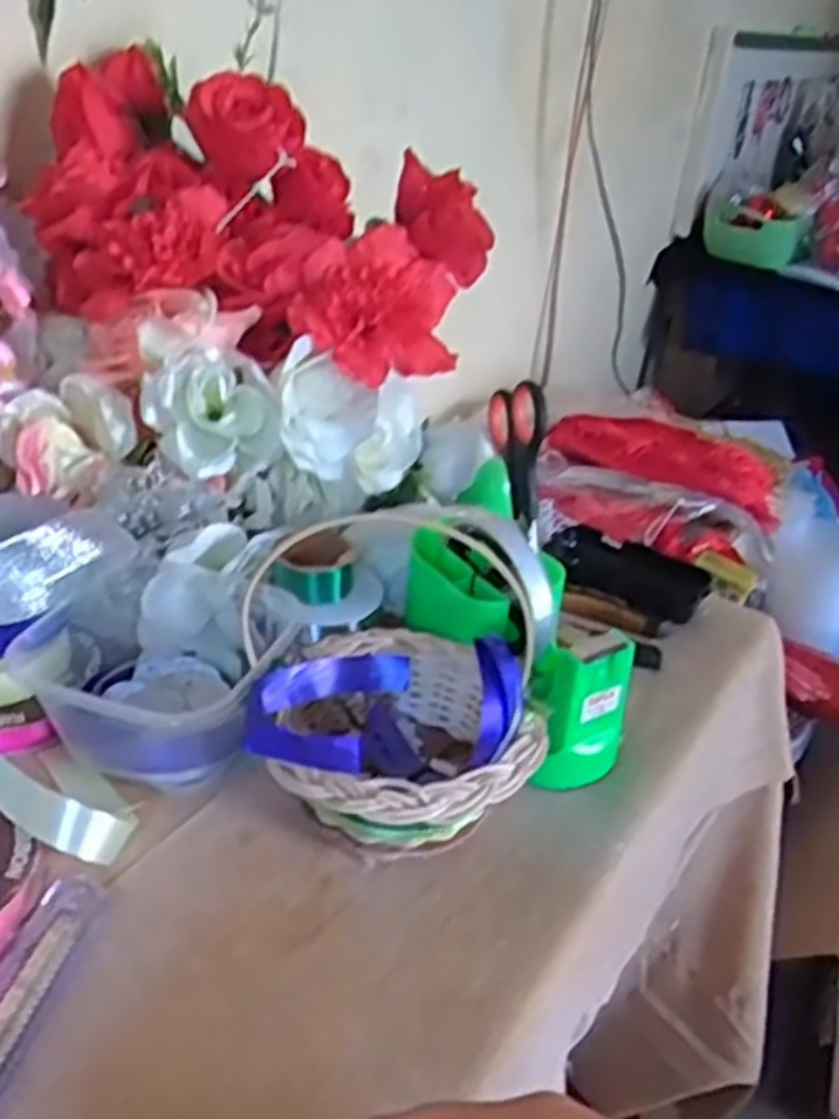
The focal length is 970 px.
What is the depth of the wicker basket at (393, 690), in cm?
47.8
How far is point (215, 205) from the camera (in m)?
0.531
